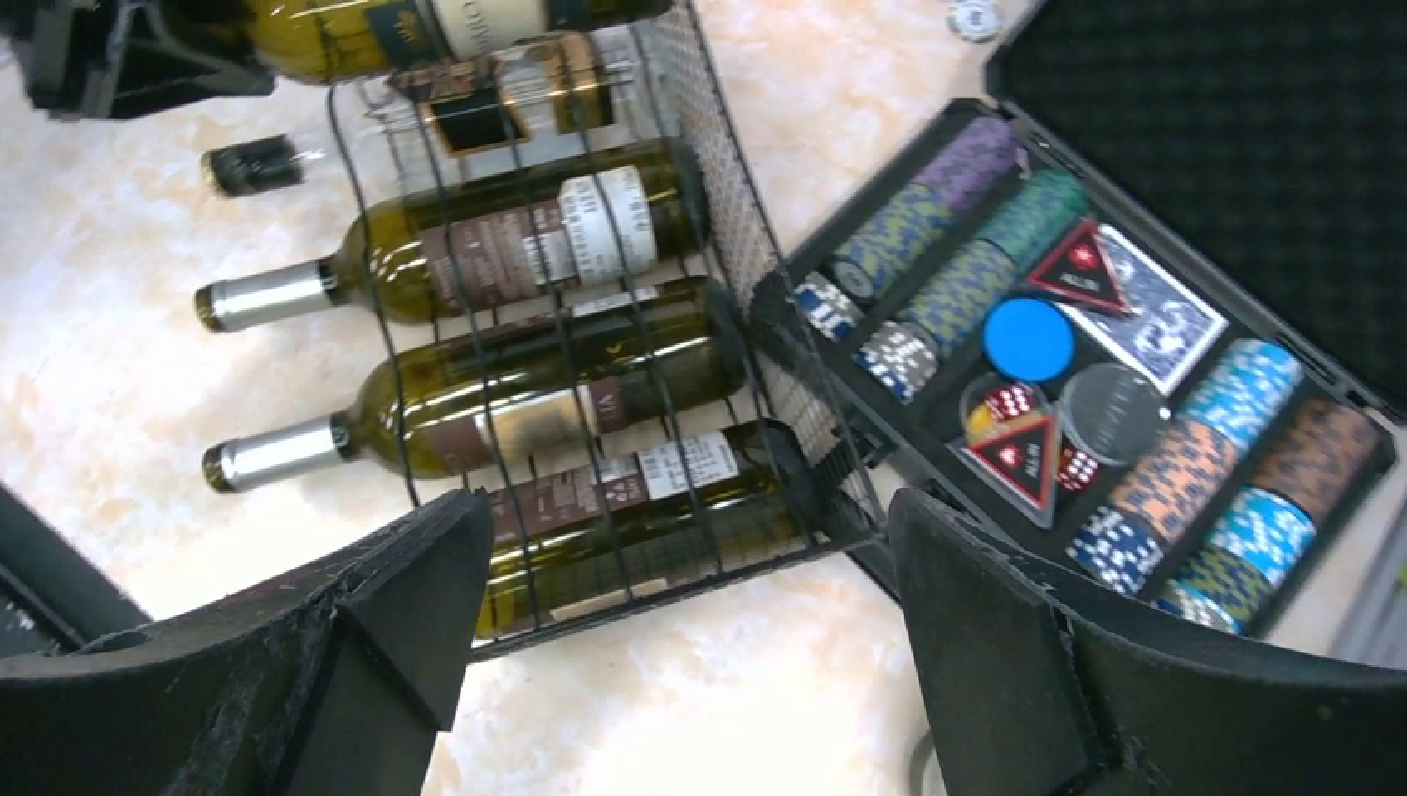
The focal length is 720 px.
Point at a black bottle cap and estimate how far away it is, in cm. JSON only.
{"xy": [251, 166], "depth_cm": 41.8}
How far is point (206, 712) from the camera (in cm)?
6.3
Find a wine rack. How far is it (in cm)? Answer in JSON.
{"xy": [691, 563], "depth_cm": 36.5}
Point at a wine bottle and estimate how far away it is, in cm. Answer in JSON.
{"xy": [618, 373], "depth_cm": 38.1}
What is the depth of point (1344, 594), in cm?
44.5
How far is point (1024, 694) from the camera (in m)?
0.086
